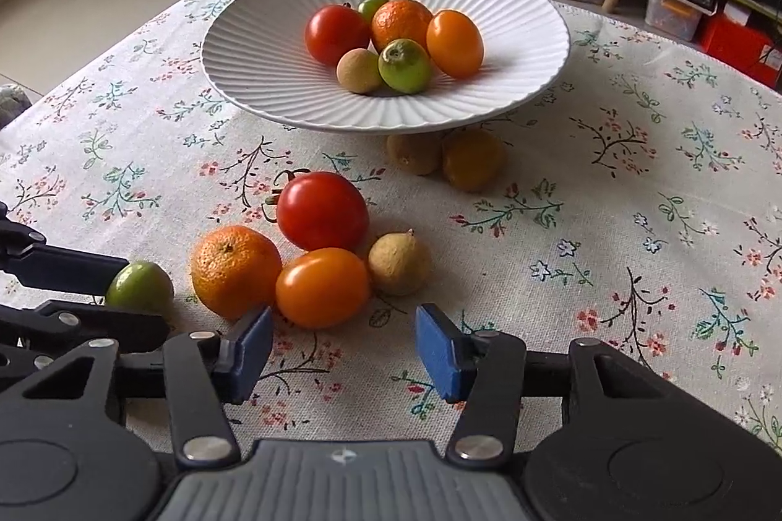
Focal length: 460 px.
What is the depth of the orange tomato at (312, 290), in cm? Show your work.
Actual span ≈ 3.5 cm
Edges: (275, 300), (370, 277)
Apparent span = √((370 - 275)² + (300 - 277)²) = 98 px
Depth = focal length · actual span / apparent span = 460 · 3.5 / 98 = 16.4 cm
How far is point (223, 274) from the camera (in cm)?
16.3
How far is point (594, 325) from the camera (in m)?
0.160
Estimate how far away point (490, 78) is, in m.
0.222
